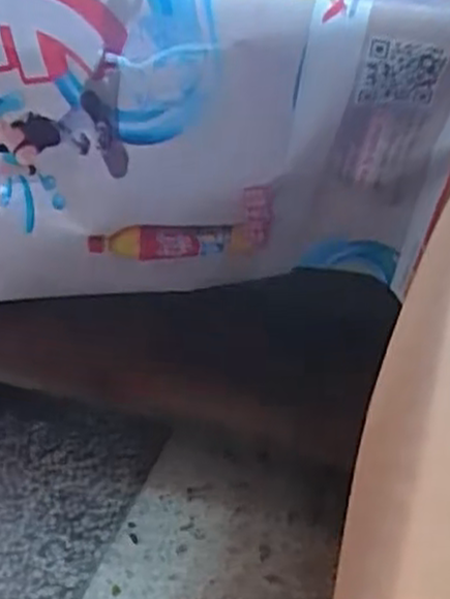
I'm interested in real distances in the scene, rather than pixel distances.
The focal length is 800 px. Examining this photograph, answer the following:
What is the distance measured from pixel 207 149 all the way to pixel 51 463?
679mm

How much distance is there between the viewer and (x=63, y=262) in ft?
2.907

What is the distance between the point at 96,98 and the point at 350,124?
0.808 ft

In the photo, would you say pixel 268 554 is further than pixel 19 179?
Yes

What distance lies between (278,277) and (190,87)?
0.281 metres

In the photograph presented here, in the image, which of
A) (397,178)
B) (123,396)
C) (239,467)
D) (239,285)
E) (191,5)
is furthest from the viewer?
(239,467)

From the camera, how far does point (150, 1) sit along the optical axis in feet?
2.525

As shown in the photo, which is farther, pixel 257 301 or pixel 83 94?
pixel 257 301

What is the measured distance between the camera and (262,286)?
3.193 ft

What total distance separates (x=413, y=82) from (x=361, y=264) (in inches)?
9.57

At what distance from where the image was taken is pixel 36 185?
0.842 metres

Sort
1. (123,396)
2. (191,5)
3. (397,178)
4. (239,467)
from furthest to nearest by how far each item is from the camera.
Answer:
(239,467) → (123,396) → (397,178) → (191,5)

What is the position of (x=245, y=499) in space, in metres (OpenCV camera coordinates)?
(0.032, 0.311, 1.233)

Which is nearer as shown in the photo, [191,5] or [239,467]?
[191,5]

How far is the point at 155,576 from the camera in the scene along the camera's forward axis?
111.3 centimetres

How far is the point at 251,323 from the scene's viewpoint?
3.296 feet

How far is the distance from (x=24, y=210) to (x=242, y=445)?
0.588 m

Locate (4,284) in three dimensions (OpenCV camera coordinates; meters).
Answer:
(-0.255, -0.018, 0.912)

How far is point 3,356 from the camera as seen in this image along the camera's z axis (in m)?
1.144

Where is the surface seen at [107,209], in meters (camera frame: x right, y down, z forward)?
(-0.125, -0.095, 0.848)

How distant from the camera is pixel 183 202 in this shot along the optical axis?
0.842 m

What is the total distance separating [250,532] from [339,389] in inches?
11.71

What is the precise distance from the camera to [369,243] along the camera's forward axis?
90.7 cm
